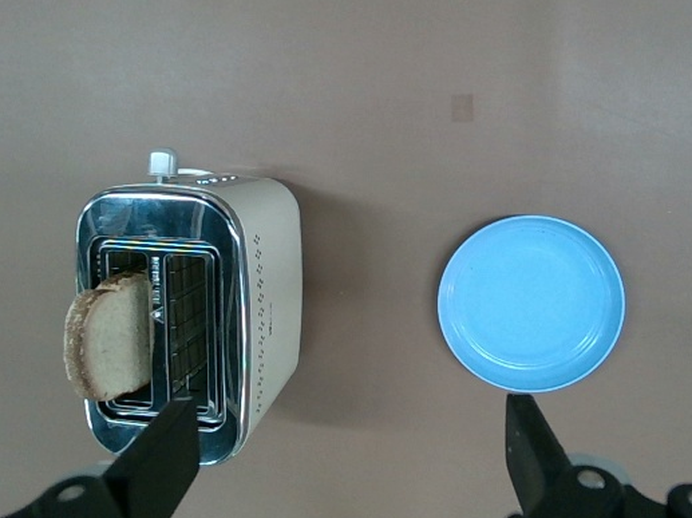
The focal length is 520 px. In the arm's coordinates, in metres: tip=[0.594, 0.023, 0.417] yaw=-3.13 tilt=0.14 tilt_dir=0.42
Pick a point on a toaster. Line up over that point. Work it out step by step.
Toaster: at (213, 237)
Going straight down, the gripper lands at: (427, 209)
Offset right in the picture ≈ -0.165 m
Offset up in the picture ≈ 0.004 m
Picture right, in the arm's axes = (cos(yaw), sin(yaw)) = (cos(-3.13), sin(-3.13)) = (-1.000, -0.012)
Picture up, in the arm's axes = (-sin(yaw), cos(yaw)) = (0.012, -1.000)
Move = offset right × picture right + offset up × picture up = -0.165 × (-1.000, -0.012) + 0.004 × (0.012, -1.000) = (0.165, -0.002) m
Target = tip + move = (0.594, 0.023) + (0.165, -0.002) = (0.759, 0.021) m
Length of the move = √(0.165² + (-0.002)²) = 0.165 m
Lined up to begin with (within 0.02 m)? 0.165 ≥ 0.02, so no
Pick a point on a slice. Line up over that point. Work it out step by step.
Slice: at (109, 324)
Going straight down, the gripper lands at: (427, 209)
Offset right in the picture ≈ -0.249 m
Offset up in the picture ≈ -0.065 m
Picture right, in the arm's axes = (cos(yaw), sin(yaw)) = (cos(-3.13), sin(-3.13)) = (-1.000, -0.012)
Picture up, in the arm's axes = (-sin(yaw), cos(yaw)) = (0.012, -1.000)
Move = offset right × picture right + offset up × picture up = -0.249 × (-1.000, -0.012) + (-0.065) × (0.012, -1.000) = (0.248, 0.068) m
Target = tip + move = (0.594, 0.023) + (0.248, 0.068) = (0.842, 0.091) m
Length of the move = √(0.248² + 0.068²) = 0.257 m
Lined up to begin with (within 0.02 m)? 0.257 ≥ 0.02, so no
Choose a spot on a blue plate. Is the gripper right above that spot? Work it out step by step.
Blue plate: at (532, 296)
Going straight down, the gripper lands at: (427, 209)
Offset right in the picture ≈ 0.116 m
Offset up in the picture ≈ -0.097 m
Picture right, in the arm's axes = (cos(yaw), sin(yaw)) = (cos(-3.13), sin(-3.13)) = (-1.000, -0.012)
Picture up, in the arm's axes = (-sin(yaw), cos(yaw)) = (0.012, -1.000)
Move = offset right × picture right + offset up × picture up = 0.116 × (-1.000, -0.012) + (-0.097) × (0.012, -1.000) = (-0.117, 0.096) m
Target = tip + move = (0.594, 0.023) + (-0.117, 0.096) = (0.477, 0.119) m
Length of the move = √((-0.117)² + 0.096²) = 0.151 m
Lined up (within 0.02 m)? 0.151 ≥ 0.02, so no
